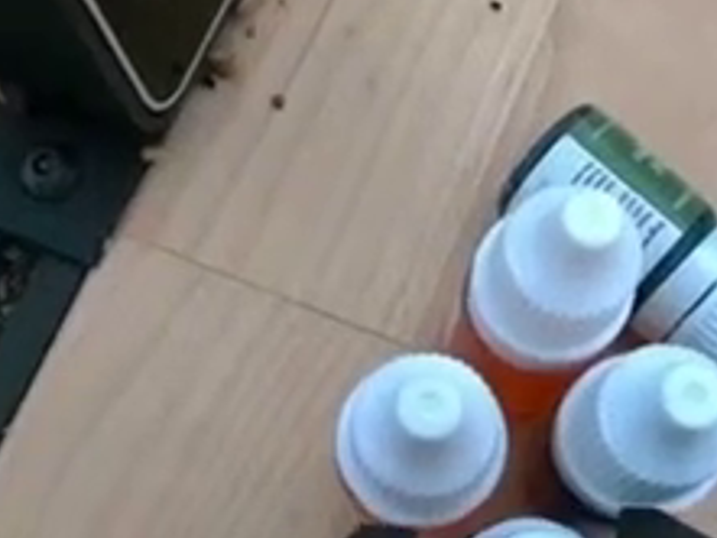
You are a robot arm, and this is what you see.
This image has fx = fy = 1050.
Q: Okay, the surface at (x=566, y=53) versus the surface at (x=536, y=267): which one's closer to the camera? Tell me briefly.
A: The closer one is the surface at (x=536, y=267).
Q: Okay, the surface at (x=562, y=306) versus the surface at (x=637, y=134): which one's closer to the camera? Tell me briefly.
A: The closer one is the surface at (x=562, y=306).
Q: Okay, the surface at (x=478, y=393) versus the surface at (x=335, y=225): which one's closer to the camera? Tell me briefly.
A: The closer one is the surface at (x=478, y=393).
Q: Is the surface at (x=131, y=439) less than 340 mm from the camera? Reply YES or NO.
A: YES.
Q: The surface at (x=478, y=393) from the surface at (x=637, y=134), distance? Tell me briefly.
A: Best guess: 66 mm.
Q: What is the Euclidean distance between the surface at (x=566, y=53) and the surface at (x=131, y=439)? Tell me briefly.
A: approx 83 mm
